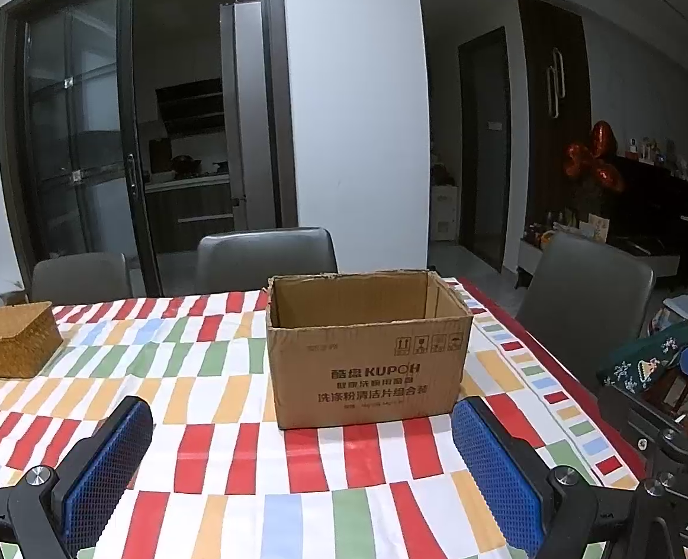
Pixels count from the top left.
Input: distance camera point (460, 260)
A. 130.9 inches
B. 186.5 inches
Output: A.
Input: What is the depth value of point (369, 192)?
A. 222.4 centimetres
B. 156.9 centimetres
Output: B.
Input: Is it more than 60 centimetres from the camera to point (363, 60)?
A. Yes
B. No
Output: A.
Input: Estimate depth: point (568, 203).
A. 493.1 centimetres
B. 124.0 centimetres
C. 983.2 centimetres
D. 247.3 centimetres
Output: D.
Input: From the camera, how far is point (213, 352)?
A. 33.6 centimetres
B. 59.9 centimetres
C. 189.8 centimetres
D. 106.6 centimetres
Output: B.
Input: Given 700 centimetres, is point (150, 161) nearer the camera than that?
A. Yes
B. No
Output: A.
